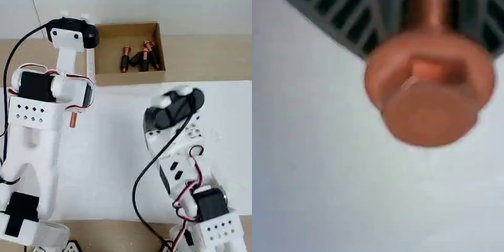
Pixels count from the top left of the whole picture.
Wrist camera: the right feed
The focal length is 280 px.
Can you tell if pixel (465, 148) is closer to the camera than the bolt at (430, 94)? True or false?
False
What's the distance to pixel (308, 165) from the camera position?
11.1 inches
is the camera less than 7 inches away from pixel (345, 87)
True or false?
False
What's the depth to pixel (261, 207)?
11.0 inches
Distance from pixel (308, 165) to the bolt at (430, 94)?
9.1 inches
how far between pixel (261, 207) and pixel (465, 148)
8.5 inches
